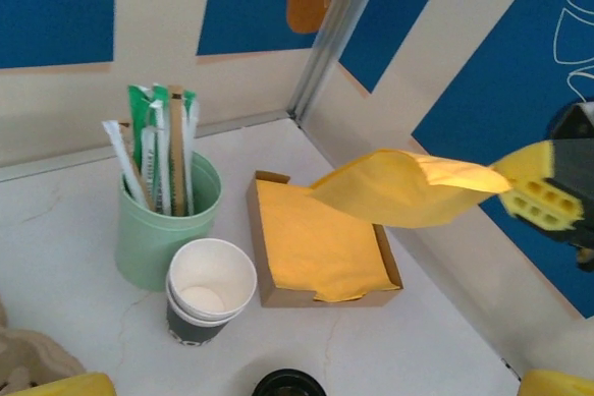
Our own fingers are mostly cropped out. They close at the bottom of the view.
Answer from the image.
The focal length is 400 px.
If I wanted my jaws lined up with the cardboard tray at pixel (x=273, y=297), how far would I slide sideways? A rough figure will do.
Answer:
2 inches to the left
How far must I push the gripper forward so the fingertips line up with the cardboard tray? A rough figure will do.
Answer:
15 inches
Should the end effector go left or right so it's aligned with the pale green cup?
Answer:
left
